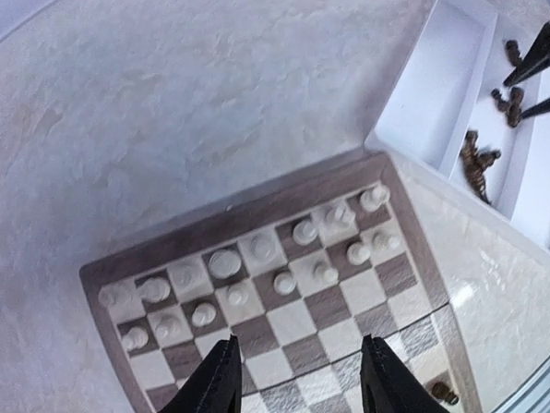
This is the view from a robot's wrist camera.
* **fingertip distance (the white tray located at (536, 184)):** 35.5 cm
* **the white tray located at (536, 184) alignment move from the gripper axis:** 27.8 cm right and 4.0 cm down
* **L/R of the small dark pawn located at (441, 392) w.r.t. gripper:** right
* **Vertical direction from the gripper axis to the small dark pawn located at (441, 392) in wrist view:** down
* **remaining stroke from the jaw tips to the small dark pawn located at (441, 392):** 6.4 cm
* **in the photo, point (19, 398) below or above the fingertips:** below
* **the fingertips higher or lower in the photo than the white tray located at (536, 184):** lower
